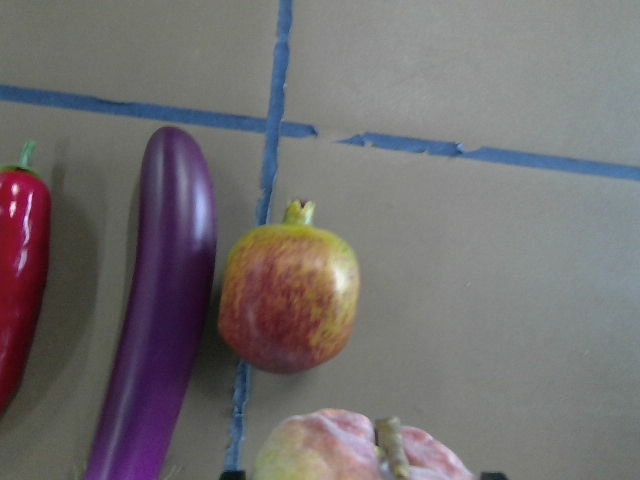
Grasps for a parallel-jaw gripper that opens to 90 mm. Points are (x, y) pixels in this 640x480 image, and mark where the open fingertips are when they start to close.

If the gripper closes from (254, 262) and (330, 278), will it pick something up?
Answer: No

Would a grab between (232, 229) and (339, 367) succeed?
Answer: Yes

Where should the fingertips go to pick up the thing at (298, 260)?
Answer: [[202, 287], [372, 309]]

